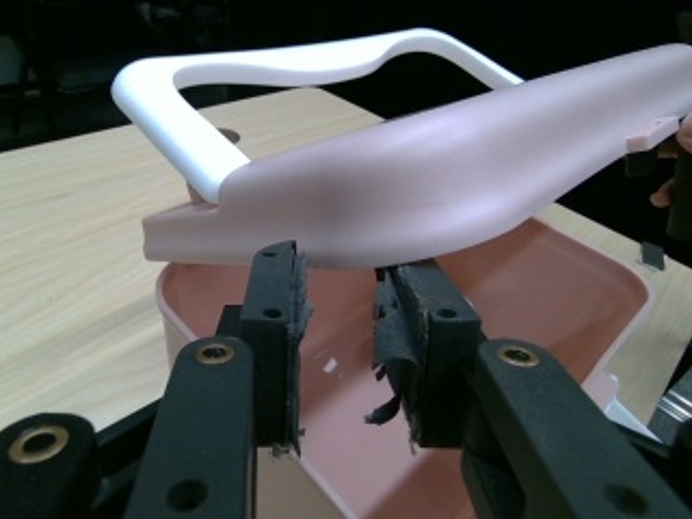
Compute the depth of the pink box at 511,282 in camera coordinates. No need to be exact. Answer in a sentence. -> Relative to the camera, the pink box at 511,282 sits at a depth of 31 cm.
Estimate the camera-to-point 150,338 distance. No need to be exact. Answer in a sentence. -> From where the picture was taken, point 150,338 is about 33 cm away.
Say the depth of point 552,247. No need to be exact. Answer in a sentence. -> Point 552,247 is at a depth of 29 cm.
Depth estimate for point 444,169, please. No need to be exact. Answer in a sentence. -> Point 444,169 is at a depth of 9 cm.
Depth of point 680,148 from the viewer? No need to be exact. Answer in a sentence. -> The z-distance from the camera to point 680,148 is 33 cm.
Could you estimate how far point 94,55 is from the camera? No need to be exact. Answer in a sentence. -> Seen from the camera, point 94,55 lies at a depth of 125 cm.
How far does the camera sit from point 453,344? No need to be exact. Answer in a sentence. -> From the viewpoint of this photo, point 453,344 is 7 cm away.
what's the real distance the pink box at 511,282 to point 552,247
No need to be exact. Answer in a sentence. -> The distance separating the pink box at 511,282 and point 552,247 is roughly 3 cm.
